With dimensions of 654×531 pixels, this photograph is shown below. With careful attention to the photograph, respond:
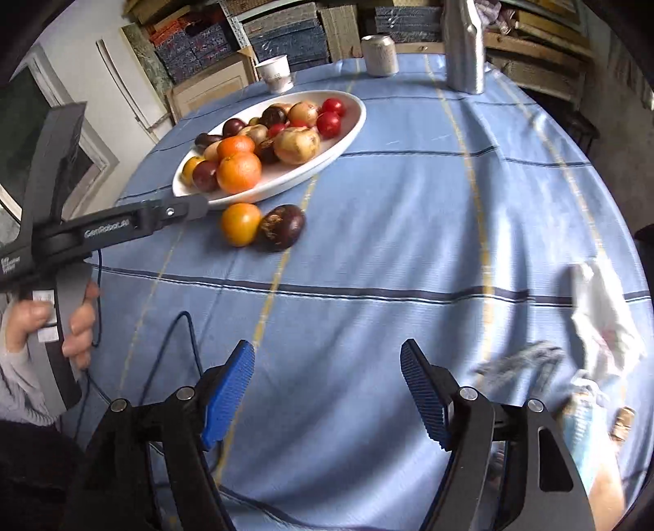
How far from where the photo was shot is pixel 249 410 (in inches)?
5.91

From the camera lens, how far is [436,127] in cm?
24.7

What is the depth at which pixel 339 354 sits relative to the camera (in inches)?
6.13

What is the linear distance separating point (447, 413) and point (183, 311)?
8.80 inches

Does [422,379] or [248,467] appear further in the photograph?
[248,467]

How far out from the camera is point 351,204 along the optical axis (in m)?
0.215

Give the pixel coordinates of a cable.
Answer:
[191,331]

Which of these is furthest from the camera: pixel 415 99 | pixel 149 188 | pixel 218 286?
pixel 149 188

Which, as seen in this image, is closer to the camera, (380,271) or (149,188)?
(380,271)

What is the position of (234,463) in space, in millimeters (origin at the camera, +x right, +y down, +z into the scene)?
(-65, 129, 131)

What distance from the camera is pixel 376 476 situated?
108mm

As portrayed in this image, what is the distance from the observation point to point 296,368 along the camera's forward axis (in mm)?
158

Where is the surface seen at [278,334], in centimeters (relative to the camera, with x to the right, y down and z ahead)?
(-3.6, 4.0, 17.3)

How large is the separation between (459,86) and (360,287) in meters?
0.400

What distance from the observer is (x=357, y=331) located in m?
0.160

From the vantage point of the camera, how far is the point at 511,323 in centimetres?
12.9

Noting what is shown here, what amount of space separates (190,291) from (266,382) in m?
0.123

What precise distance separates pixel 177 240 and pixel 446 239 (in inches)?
11.11
